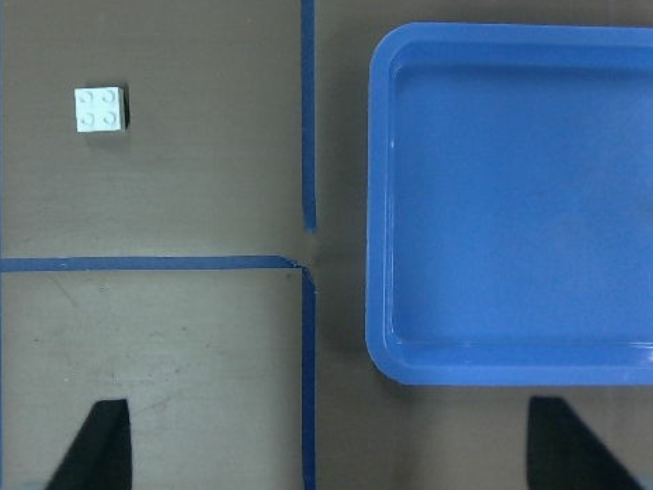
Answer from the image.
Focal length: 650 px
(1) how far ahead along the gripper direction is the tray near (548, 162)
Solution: 14.0 inches.
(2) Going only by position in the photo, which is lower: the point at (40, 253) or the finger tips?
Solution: The finger tips.
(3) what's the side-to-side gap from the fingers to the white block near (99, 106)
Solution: Left by 6.0 inches.
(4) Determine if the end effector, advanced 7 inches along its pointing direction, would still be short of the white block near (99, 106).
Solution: Yes.
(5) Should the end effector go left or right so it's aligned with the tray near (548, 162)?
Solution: Right.
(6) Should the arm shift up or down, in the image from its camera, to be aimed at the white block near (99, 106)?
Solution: Up.
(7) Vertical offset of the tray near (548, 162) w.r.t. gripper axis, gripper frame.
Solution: Up by 1.0 inches.
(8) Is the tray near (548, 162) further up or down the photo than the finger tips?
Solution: Up.
